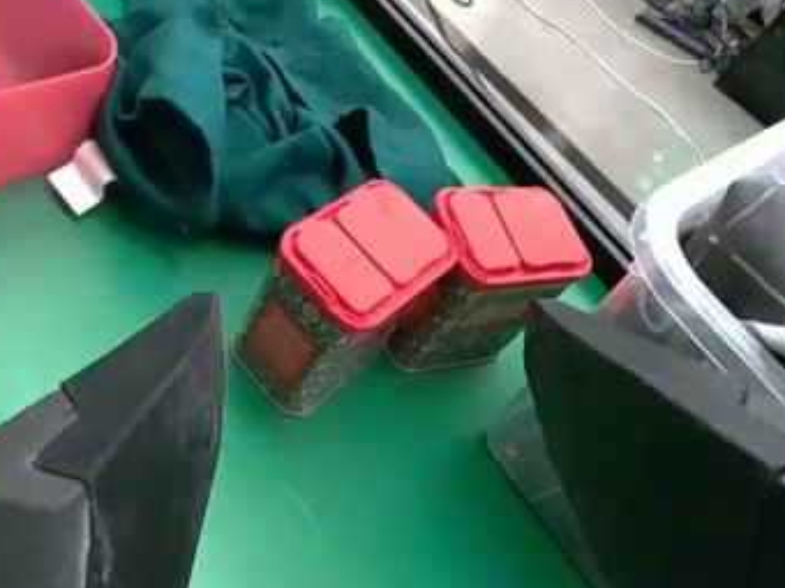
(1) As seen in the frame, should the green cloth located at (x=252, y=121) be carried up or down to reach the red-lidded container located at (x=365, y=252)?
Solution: Down
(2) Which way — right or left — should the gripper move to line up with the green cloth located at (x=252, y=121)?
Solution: Left
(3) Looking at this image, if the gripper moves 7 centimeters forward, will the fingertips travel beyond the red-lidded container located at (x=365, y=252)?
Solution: No
